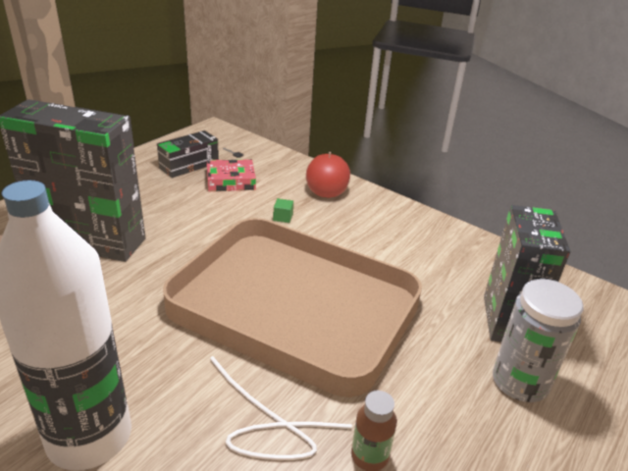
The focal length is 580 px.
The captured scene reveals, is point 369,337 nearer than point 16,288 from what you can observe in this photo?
No

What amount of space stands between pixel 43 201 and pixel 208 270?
425 millimetres

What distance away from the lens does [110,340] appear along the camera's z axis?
56.4cm

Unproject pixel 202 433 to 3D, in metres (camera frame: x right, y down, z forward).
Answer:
(-0.124, 0.221, 0.656)

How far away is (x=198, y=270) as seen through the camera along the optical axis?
0.87m

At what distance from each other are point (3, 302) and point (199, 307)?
348 mm

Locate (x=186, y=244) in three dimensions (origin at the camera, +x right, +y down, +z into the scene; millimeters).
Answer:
(-203, 15, 939)

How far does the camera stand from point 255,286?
86.1cm

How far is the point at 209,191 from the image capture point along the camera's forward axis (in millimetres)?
1073

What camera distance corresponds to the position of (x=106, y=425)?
0.60 m

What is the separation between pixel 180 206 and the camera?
3.375 ft

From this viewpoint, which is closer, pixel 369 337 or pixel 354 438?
pixel 354 438

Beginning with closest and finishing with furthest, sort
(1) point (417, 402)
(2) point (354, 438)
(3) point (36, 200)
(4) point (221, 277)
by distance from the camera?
(3) point (36, 200), (2) point (354, 438), (1) point (417, 402), (4) point (221, 277)

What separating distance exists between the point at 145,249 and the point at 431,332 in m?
0.46

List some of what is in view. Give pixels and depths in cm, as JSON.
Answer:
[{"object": "box", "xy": [80, 171], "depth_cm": 81.5}, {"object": "jar", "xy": [537, 340], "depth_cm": 64.9}, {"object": "bottle", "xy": [59, 332], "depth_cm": 50.5}]

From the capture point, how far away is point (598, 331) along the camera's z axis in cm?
82.5

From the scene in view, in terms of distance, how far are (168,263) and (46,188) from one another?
199 millimetres

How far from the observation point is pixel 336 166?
3.404 ft
